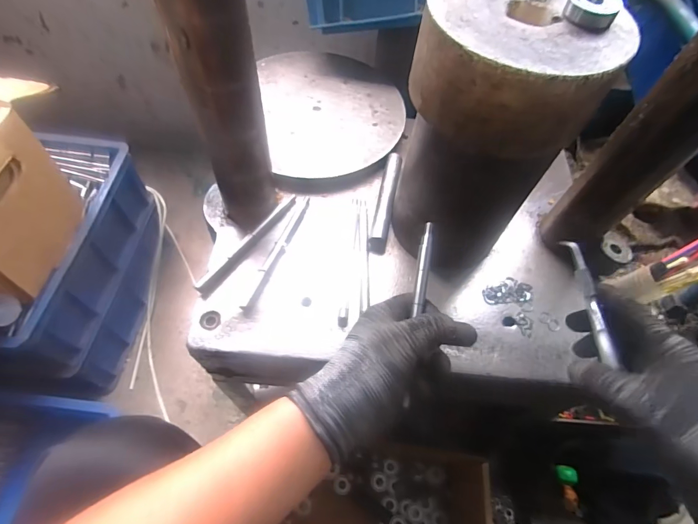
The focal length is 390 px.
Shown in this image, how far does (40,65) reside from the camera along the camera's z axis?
0.96 meters

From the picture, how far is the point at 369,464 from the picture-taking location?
2.269 ft

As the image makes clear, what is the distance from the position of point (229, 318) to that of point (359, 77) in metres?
0.41

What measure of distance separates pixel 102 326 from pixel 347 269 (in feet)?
1.79

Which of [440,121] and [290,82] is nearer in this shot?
[440,121]

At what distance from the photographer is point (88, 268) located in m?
0.67

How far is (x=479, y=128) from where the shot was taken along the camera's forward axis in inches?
11.13

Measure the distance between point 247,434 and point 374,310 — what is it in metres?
0.14

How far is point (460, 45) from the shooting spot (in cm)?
24.8

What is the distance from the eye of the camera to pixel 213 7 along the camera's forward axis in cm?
27.1

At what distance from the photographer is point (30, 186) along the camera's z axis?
0.52 m

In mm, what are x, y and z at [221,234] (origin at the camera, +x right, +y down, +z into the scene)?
(-152, -32, 461)

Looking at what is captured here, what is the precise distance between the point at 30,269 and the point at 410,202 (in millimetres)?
528

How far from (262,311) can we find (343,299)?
0.09 metres

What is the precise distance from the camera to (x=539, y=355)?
410mm

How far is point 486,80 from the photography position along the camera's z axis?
0.825ft

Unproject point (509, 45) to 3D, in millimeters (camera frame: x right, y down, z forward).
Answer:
(103, -139, 249)

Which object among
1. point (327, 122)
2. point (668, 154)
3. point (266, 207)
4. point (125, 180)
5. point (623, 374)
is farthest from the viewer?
point (125, 180)

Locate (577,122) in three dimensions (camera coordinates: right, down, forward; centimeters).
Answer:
(16.4, -10.0, 27.8)

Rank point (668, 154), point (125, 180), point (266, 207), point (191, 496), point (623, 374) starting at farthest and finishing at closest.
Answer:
point (125, 180) > point (266, 207) > point (668, 154) > point (623, 374) > point (191, 496)

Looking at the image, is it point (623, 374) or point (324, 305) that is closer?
point (623, 374)

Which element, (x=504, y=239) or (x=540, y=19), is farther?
(x=504, y=239)

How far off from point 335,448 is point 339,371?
5.4 cm
